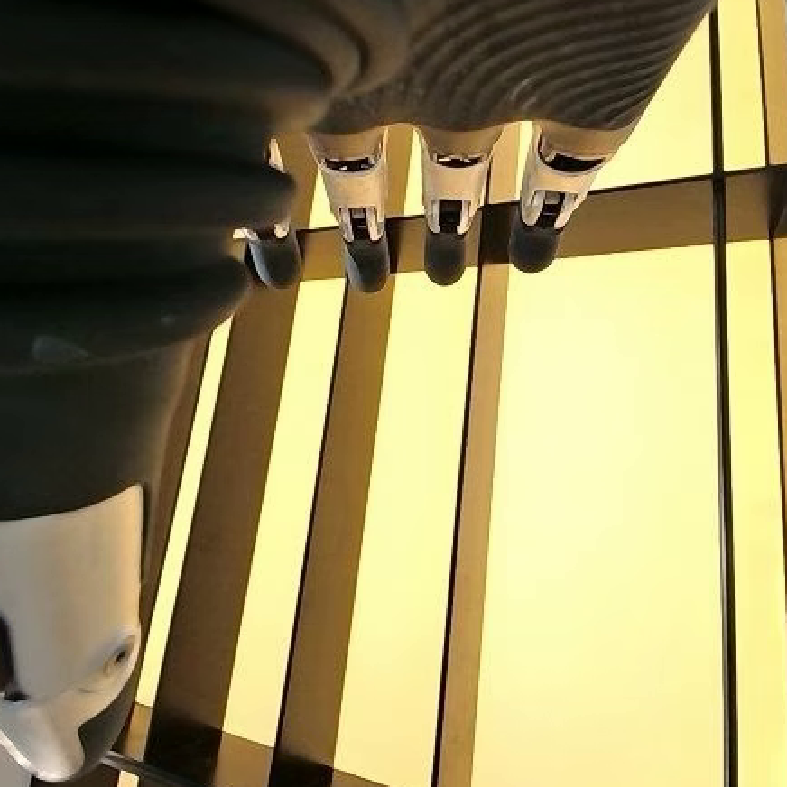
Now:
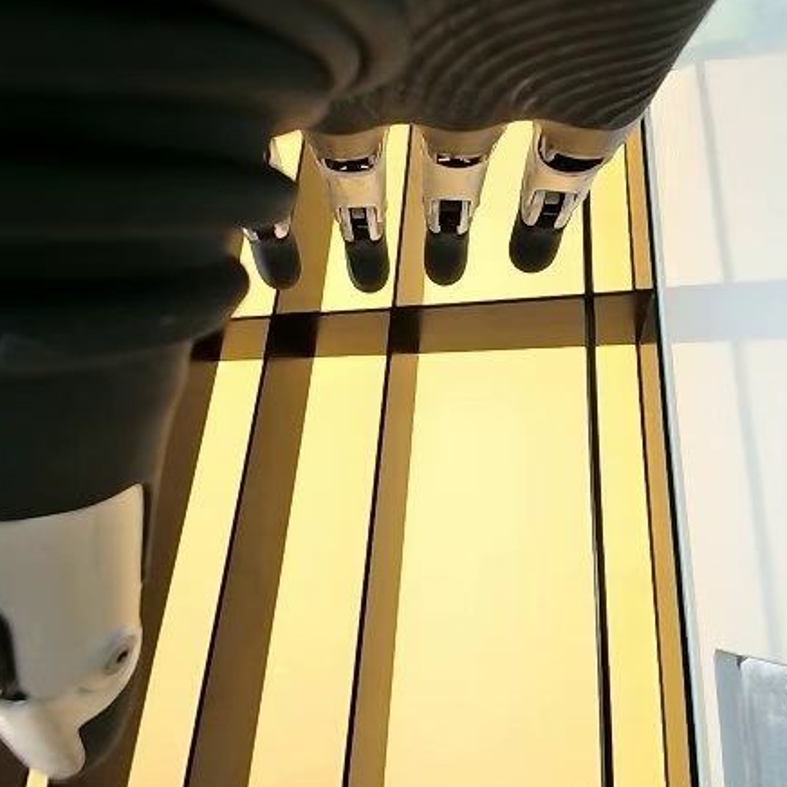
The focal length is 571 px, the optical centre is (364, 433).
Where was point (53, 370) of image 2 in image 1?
on the gripper
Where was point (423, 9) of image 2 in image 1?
on the gripper
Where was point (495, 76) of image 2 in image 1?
on the gripper
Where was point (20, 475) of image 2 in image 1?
on the gripper
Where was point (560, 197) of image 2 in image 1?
on the gripper
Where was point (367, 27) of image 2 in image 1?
on the gripper
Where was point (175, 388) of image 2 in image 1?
on the gripper
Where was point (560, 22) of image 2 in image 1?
on the gripper
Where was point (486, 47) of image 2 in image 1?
on the gripper
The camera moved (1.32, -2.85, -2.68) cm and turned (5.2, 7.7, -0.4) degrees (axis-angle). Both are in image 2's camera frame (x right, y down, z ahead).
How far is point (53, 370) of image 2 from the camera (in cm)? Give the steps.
In image 1: it moves with the camera, so can't triangulate
Depth by eye ≈ 5.2 cm
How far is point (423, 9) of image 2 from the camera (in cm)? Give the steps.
In image 1: it moves with the camera, so can't triangulate
Depth by eye ≈ 6.6 cm
